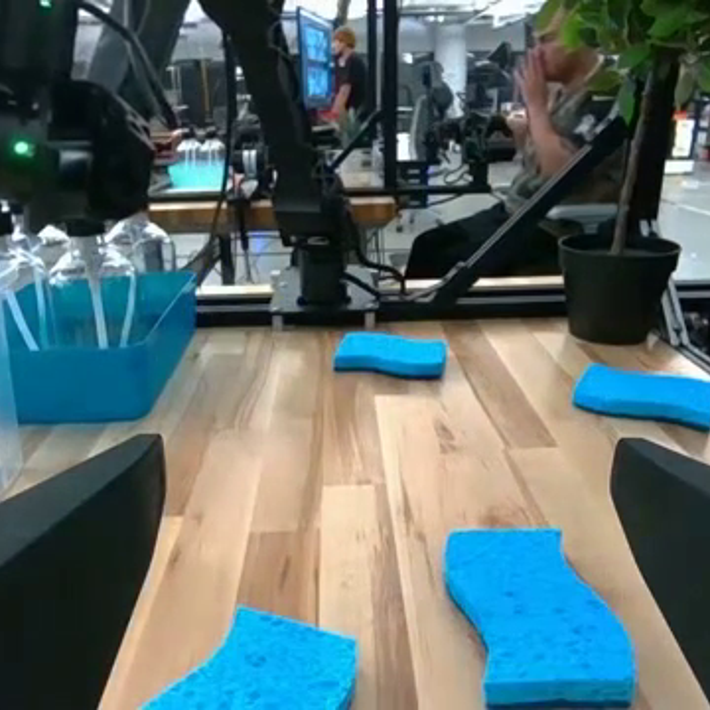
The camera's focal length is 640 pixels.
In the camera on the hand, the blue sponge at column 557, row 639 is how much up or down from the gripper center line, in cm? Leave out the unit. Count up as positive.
-16.2
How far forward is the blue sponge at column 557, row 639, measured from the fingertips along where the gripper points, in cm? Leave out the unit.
13.2
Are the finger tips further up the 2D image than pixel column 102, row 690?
yes
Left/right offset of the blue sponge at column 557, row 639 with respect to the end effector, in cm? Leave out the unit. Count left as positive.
-8.6
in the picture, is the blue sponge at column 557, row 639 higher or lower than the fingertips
lower
